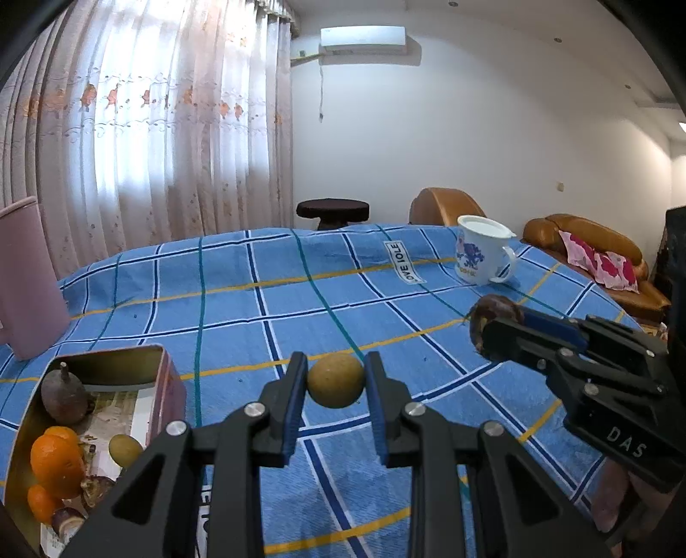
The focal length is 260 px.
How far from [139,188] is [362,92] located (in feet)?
6.885

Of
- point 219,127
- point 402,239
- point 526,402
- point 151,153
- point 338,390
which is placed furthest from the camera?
point 219,127

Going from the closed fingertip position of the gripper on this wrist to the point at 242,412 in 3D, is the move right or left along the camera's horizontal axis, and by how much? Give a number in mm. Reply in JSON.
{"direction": "left", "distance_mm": 30}

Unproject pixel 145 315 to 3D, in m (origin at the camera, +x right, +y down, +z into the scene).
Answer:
(-0.258, 0.029, 0.287)

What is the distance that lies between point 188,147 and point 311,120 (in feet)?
4.959

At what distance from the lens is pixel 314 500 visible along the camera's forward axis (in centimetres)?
12.2

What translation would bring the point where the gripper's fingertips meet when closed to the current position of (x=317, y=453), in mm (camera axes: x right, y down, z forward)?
(-12, 73, 23)

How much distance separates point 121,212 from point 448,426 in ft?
4.309

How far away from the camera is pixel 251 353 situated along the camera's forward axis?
0.793ft

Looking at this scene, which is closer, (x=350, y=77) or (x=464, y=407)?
(x=464, y=407)

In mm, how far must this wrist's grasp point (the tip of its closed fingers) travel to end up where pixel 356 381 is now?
25

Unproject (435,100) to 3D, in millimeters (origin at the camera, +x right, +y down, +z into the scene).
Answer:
(931, -1798, 1828)

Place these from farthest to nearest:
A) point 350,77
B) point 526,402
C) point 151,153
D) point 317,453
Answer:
1. point 350,77
2. point 151,153
3. point 526,402
4. point 317,453

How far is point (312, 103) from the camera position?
2037 mm

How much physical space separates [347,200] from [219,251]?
2.072 metres

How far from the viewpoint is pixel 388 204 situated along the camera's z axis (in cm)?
239.2

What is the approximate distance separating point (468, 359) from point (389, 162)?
94.44 inches

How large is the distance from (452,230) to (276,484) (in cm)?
51.6

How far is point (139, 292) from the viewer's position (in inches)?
12.35

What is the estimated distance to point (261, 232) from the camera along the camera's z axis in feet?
1.308

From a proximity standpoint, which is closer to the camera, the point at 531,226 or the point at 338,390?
the point at 338,390

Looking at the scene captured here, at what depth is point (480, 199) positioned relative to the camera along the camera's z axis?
2.178 meters

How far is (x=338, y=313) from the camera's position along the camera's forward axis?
30.9 cm

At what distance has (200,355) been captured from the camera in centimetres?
23.3

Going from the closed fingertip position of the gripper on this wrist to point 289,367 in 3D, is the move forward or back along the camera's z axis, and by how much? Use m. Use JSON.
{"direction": "back", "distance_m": 0.025}

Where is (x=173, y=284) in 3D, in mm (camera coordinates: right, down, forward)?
(-239, -14, 333)

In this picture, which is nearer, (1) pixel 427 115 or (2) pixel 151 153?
(2) pixel 151 153
